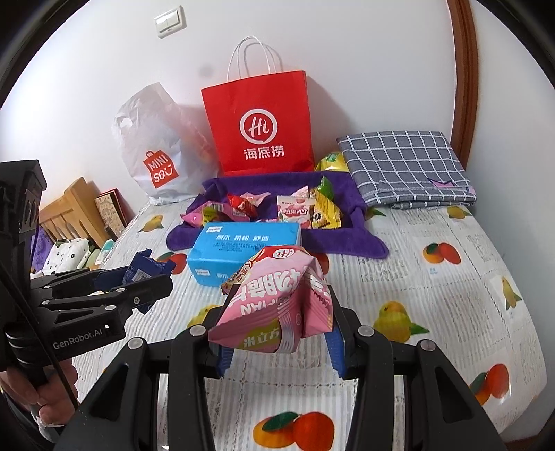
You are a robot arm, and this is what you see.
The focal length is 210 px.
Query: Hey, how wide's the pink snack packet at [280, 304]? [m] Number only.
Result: 0.042
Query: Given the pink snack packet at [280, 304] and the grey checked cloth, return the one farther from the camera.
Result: grey checked cloth
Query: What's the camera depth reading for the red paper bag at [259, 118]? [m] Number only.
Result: 0.412
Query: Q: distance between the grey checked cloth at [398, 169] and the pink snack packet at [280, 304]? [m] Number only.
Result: 0.487
